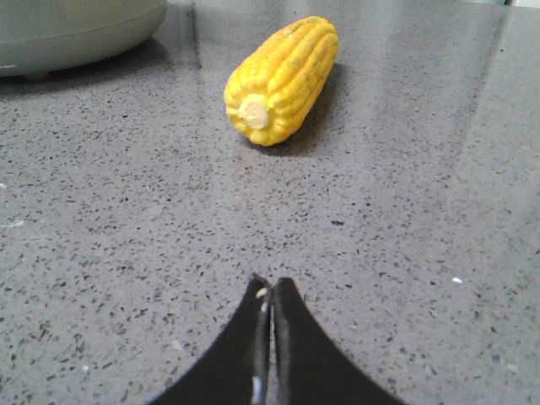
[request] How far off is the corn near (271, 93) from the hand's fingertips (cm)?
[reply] The corn near (271, 93) is 13.9 centimeters away.
